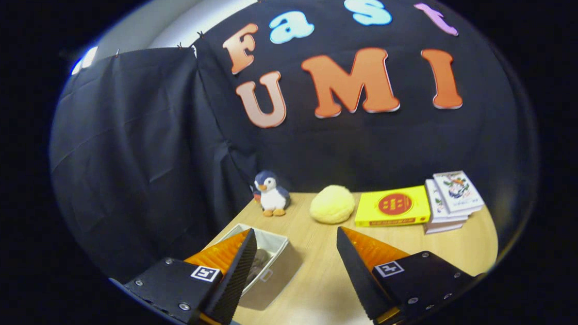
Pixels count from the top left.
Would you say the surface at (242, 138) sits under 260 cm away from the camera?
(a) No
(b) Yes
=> b
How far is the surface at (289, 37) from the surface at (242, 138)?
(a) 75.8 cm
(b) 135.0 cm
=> a
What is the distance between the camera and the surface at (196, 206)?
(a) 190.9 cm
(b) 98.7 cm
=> b
